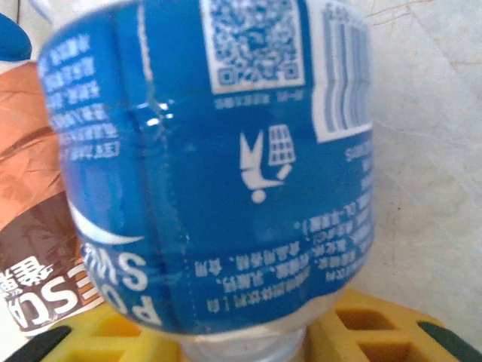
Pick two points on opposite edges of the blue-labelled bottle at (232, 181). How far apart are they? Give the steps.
Physical span ≈ 6.1 cm
Edges: (64, 181), (372, 181)
Span in the image = 372 − 64 = 308 px
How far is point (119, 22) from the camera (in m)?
0.043
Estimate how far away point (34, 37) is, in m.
0.158
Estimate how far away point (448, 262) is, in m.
0.076
